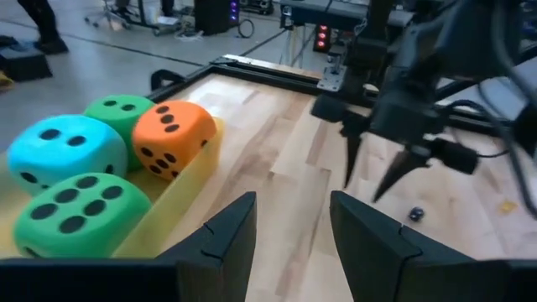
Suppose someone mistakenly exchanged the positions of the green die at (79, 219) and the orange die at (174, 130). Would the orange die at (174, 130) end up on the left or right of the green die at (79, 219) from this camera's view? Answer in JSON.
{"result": "left"}

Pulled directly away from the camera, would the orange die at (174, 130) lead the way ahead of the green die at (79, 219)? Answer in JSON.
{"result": "yes"}

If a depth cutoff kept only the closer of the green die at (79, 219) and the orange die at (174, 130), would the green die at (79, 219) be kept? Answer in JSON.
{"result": "yes"}

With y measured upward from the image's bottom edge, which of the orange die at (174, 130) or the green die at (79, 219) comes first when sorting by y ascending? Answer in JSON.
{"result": "the green die"}

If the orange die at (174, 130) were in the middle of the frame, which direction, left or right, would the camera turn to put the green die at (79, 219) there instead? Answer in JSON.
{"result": "left"}

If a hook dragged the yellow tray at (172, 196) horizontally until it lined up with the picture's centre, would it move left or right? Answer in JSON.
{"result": "right"}

